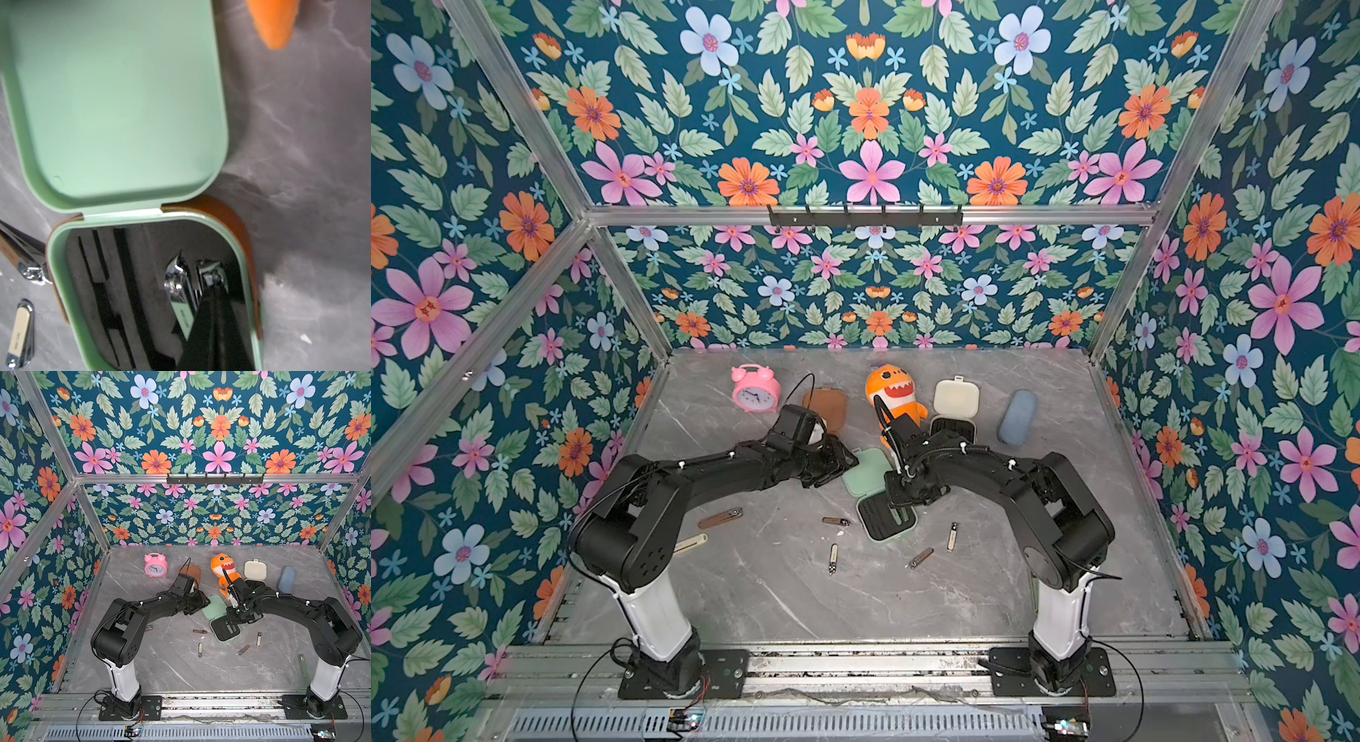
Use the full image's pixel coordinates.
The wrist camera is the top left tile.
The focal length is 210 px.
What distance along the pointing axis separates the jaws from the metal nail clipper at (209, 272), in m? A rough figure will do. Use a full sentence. The axial distance from the jaws to the metal nail clipper at (209, 272) is 0.01 m.
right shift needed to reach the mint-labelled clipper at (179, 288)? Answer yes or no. no
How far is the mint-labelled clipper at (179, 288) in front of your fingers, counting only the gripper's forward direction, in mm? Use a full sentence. Depth-wise, along the approach, the mint-labelled clipper at (179, 288) lies in front of the fingers by 8 mm.
